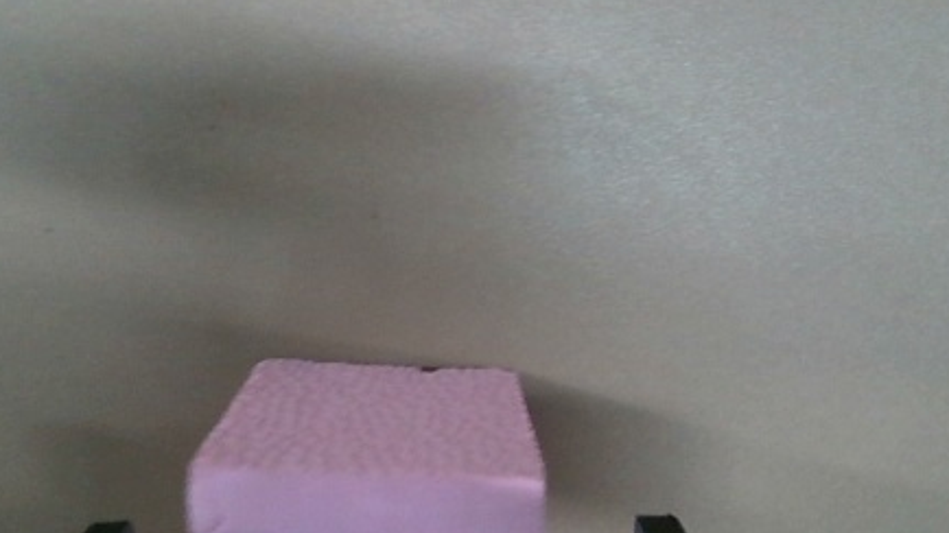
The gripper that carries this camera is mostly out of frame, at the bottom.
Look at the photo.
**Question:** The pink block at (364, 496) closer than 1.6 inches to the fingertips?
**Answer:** Yes

